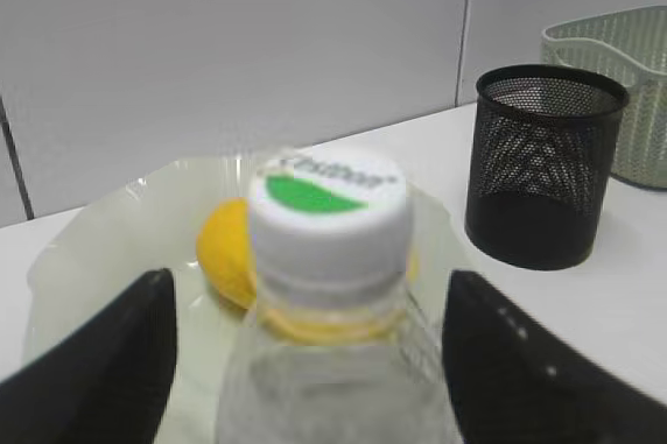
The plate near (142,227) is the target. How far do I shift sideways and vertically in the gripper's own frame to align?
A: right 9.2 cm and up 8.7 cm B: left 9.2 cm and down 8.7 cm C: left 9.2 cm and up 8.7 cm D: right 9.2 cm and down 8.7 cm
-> B
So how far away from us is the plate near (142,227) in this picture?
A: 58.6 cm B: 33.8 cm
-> B
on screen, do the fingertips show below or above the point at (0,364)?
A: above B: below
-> A
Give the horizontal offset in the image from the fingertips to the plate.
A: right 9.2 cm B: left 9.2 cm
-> B
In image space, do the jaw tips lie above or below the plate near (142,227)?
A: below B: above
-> A
